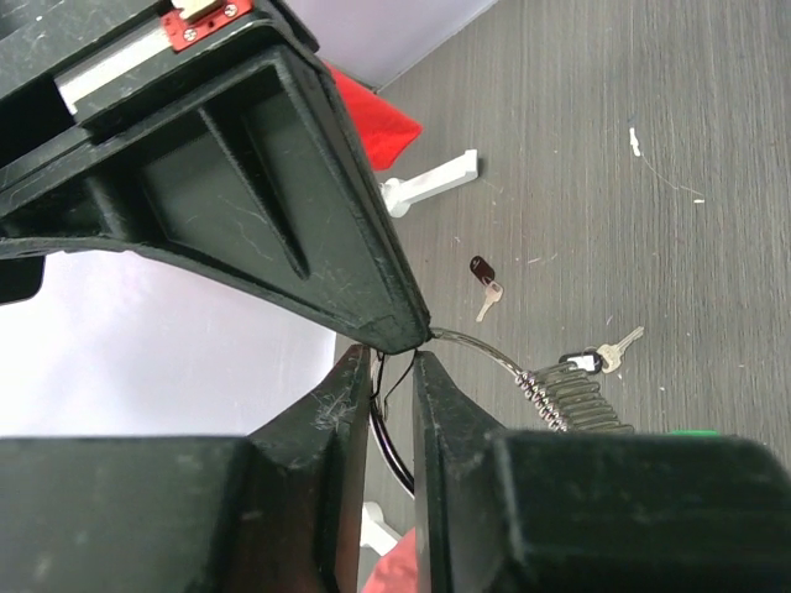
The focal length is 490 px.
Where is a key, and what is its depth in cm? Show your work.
Location: (611, 352)
Edges: (603, 362), (639, 326)
Size in pixels = √((639 − 603)² + (362 − 326)²) = 51 px
Physical size ≈ 4.5 cm
Depth = focal length × physical size ÷ size in pixels = 490 × 4.5 ÷ 51 = 43.2 cm
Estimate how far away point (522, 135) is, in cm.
57.6
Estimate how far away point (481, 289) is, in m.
0.591
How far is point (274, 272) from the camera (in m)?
0.130
